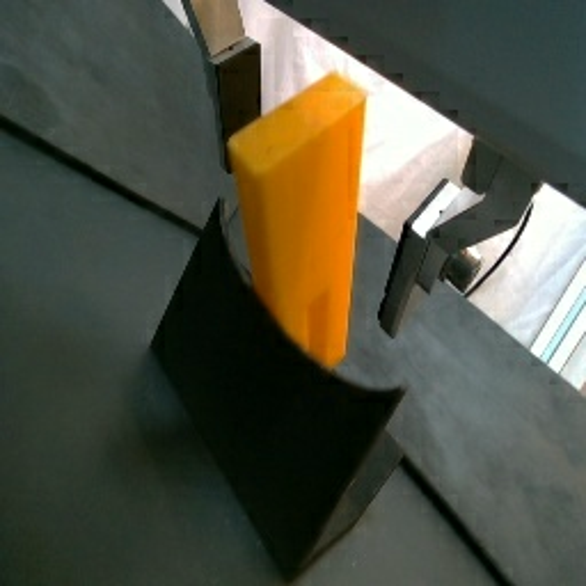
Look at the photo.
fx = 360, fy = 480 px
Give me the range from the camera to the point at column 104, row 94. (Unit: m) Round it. 0.36 metres
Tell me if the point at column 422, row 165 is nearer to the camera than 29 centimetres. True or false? false
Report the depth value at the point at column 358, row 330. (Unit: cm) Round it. 42 centimetres
